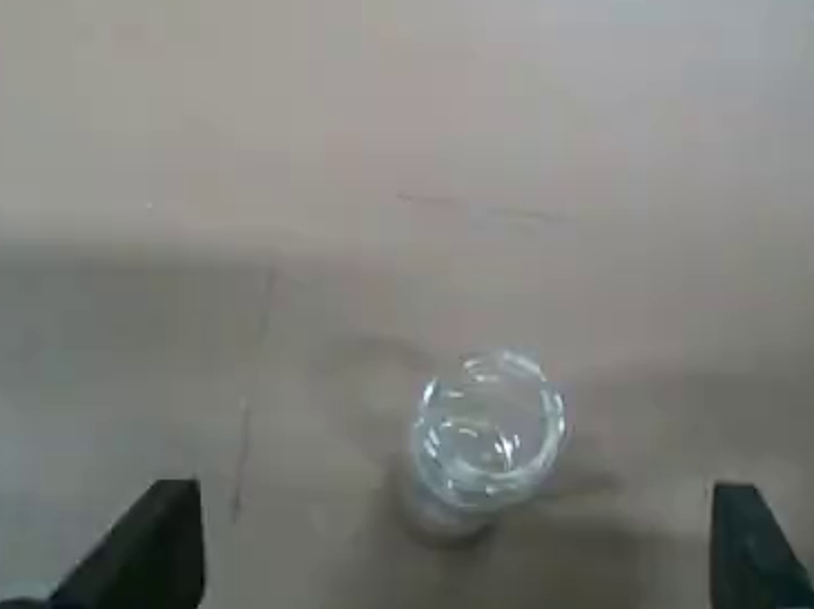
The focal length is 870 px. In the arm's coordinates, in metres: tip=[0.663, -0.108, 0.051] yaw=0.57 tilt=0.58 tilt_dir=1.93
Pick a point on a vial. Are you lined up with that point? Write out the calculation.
Vial: pixel (487, 431)
Going straight down, the gripper lands at: (448, 521)
Error right in the picture ≈ 0.008 m
Error up in the picture ≈ 0.018 m
Picture right, in the arm's axes = (cos(yaw), sin(yaw)) = (cos(0.57), sin(0.57)) = (0.842, 0.540)
Picture up, in the arm's axes = (-sin(yaw), cos(yaw)) = (-0.540, 0.842)
Move = error right * picture right + error up * picture up = 0.008 * (0.842, 0.540) + 0.018 * (-0.540, 0.842) = (-0.003, 0.019) m
Goal = tip + move = (0.663, -0.108) + (-0.003, 0.019) = (0.660, -0.089) m
Distance to move = sqrt((-0.003)^2 + 0.019^2) = 0.019 m
Lined up (within 0.02 m)? 0.019 < 0.02, so yes
